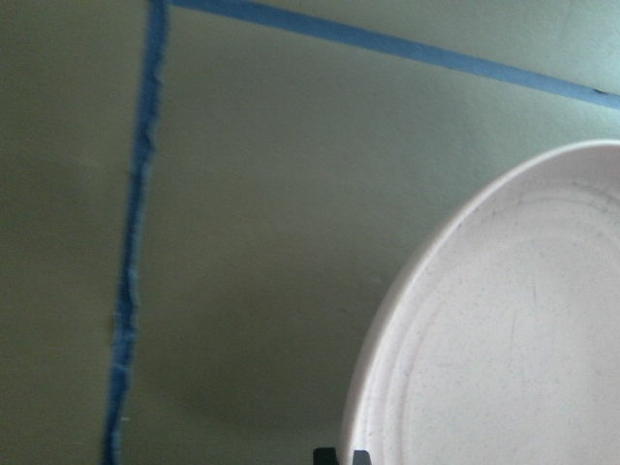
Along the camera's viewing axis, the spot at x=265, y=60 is 9.2 in out.
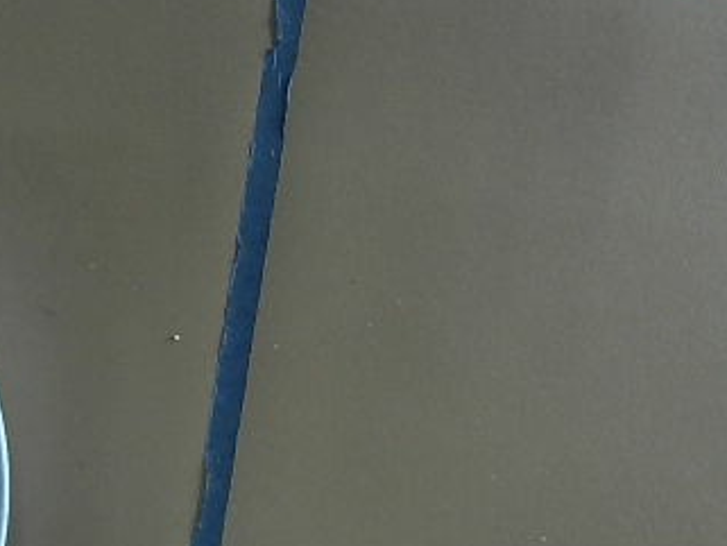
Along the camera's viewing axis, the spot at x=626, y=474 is 13.9 in out.
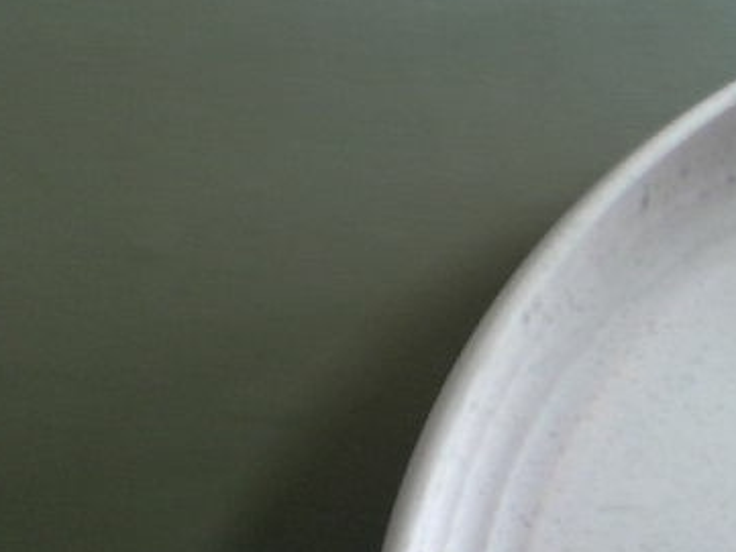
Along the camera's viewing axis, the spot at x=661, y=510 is 7.0 in out.
